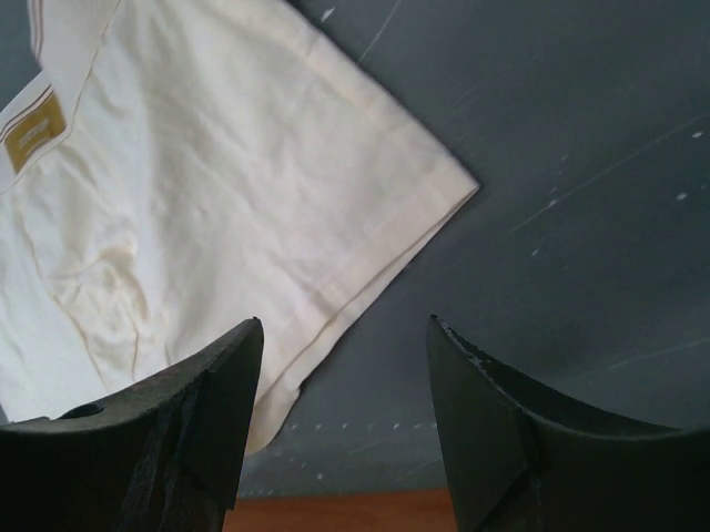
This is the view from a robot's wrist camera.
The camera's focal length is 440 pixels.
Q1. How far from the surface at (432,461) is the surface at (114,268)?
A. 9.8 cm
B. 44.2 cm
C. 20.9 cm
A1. C

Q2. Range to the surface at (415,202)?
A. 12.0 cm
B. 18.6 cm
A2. B

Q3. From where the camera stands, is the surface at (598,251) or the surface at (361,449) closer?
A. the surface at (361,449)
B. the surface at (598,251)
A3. B

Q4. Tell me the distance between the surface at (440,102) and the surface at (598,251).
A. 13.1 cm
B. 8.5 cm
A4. B

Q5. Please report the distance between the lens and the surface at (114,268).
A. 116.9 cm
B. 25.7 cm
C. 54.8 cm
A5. B

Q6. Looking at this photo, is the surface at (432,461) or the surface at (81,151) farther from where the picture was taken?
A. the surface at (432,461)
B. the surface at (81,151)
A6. B

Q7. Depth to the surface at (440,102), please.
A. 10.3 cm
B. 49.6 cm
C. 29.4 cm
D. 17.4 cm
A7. D

